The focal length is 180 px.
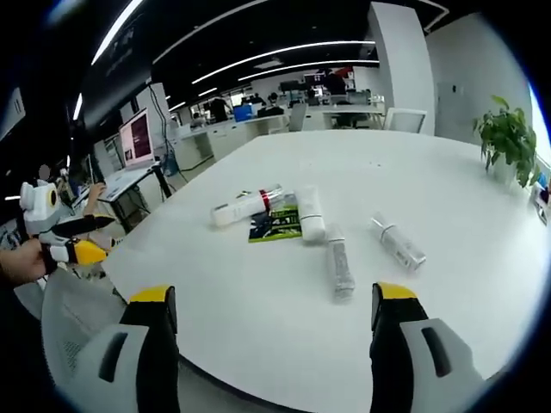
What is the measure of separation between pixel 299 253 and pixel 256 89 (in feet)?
20.963

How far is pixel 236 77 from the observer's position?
15.485ft

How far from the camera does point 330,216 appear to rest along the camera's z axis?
0.348 m

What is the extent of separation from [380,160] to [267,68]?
6.049m

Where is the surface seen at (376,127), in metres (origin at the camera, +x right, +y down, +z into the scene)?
(1.960, -1.505, 2.800)

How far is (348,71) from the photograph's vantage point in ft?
14.833

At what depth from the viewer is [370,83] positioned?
4.477 meters

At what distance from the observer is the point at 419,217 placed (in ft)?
0.913

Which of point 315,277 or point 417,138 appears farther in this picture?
point 417,138

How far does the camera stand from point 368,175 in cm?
45.3

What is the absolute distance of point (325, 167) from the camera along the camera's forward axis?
54.7 centimetres

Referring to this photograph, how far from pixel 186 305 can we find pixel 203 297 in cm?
3.4

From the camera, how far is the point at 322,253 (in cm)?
27.7

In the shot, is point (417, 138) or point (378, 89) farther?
point (378, 89)

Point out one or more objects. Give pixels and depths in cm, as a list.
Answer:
- white tube (310, 213): 32.0 cm
- banded tube (247, 206): 38.8 cm
- green packet (275, 225): 35.5 cm

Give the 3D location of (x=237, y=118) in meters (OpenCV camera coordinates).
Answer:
(-0.576, -1.441, 2.659)

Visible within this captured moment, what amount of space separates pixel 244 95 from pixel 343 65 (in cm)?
356.1

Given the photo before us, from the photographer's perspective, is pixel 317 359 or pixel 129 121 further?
pixel 129 121
